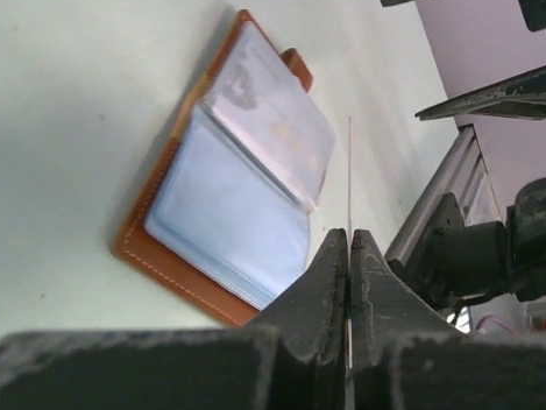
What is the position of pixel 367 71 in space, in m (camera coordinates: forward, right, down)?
(0.422, 0.082, -0.116)

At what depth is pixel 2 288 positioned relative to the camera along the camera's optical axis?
167mm

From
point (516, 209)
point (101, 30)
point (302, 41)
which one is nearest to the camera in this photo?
point (101, 30)

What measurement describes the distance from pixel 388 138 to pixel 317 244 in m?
0.166

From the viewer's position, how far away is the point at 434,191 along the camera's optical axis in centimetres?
49.4

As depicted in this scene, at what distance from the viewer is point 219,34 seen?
27.3 centimetres

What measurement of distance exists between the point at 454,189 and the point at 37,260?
46.4cm

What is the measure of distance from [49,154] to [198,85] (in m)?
0.085

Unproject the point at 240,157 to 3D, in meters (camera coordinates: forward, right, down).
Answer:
(0.249, -0.015, -0.023)

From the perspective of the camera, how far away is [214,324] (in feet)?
0.751

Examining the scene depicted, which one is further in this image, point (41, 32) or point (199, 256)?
point (199, 256)

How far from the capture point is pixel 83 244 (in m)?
0.190

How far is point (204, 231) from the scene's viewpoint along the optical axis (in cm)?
22.2

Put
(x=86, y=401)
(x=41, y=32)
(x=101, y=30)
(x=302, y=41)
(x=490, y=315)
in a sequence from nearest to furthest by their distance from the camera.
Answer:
(x=86, y=401) < (x=41, y=32) < (x=101, y=30) < (x=302, y=41) < (x=490, y=315)

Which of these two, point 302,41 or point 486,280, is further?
point 486,280

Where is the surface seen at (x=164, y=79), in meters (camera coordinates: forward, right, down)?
(0.235, -0.048, -0.057)

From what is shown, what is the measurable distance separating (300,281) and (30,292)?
4.22 inches

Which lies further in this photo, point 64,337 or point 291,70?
point 291,70

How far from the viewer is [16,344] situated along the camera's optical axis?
38 millimetres

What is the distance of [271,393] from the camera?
36mm

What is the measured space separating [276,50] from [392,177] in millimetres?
174

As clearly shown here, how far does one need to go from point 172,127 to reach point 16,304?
3.84 inches

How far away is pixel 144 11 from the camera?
0.234 metres
